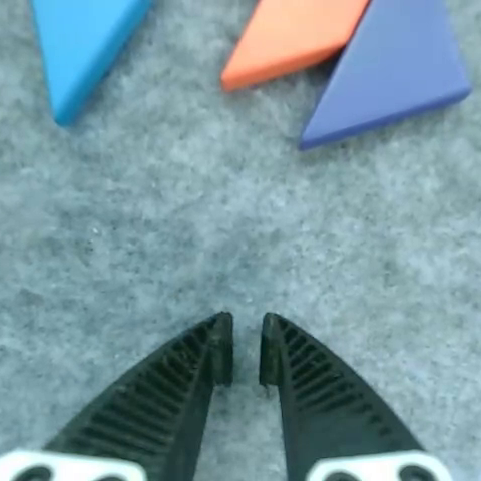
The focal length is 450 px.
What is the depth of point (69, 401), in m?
0.121
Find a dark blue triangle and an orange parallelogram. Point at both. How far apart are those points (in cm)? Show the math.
Dark blue triangle: pixel (391, 70), depth ≈ 11.4 cm
Orange parallelogram: pixel (296, 34), depth ≈ 11.5 cm
Gap across the image ≈ 2.6 cm
Depth gap = 11.5 − 11.4 = 0.1 cm
Distance = √(gap across the image² + depth gap²) = √(2.6² + 0.1²) = 2.6 cm
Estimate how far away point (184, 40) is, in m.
0.124
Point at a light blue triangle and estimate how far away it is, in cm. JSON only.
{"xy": [80, 41], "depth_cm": 11.7}
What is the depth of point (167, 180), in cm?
12.3
